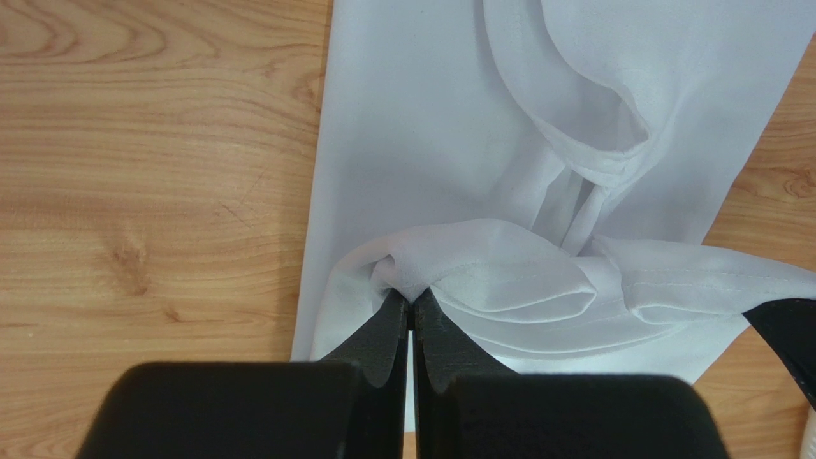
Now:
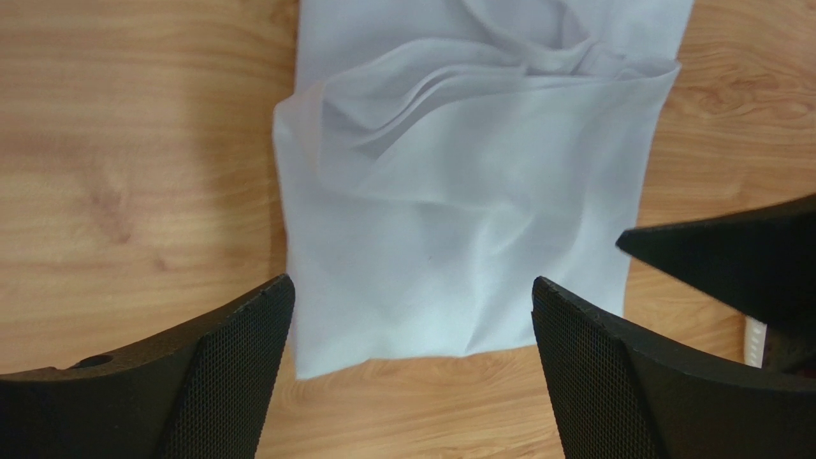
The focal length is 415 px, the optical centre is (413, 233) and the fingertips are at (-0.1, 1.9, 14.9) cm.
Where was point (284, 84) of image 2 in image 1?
[302, 156]
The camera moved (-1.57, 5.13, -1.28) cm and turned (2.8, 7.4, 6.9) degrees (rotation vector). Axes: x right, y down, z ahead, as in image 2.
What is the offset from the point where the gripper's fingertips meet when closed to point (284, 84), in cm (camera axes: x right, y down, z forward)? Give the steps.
In image 1: (302, 156)
Lens distortion: small
Without the rotation = (302, 156) rotated by (-2.8, -7.4, -6.9) degrees = (236, 191)
Shift in y = 191 - 84 = 107 px
Pixels from centre = 191 - 233 = -42 px
Depth = (focal length * move down - pixels from centre * move ahead) / shift = (415 * 5.13 - (-42) * (-1.28)) / 107 = (2128.95 - 53.76) / 107 = 2075.19 / 107 = 19.4 cm
Right of the camera = (x - centre x) * depth / focal length = (284 - 413) * 19.4 / 415 = -6.0 cm
Down from the camera = (y - centre y) * depth / focal length = (84 - 233) * 19.4 / 415 = -7.0 cm
Offset = (right, down, depth) - fingertips = (-6.0, -7.0, 19.4) - (-0.1, 1.9, 14.9) = (-5.9, -8.9, 4.5) cm
Between the fingers? no
